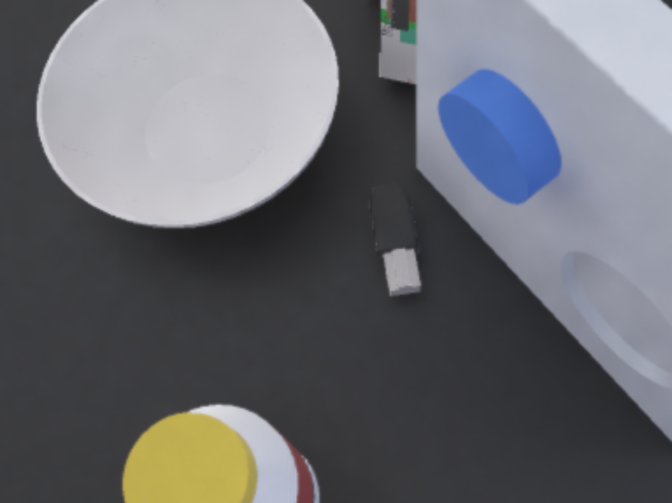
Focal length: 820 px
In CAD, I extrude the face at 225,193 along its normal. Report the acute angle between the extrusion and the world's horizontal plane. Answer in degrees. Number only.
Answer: 54
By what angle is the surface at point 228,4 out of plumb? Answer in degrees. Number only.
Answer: 40
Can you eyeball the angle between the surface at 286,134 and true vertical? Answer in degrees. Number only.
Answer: 54
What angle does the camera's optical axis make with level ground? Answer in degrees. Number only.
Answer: 69
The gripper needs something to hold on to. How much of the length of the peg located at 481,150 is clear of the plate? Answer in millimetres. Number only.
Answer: 12
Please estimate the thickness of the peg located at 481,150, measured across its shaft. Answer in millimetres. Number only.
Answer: 37
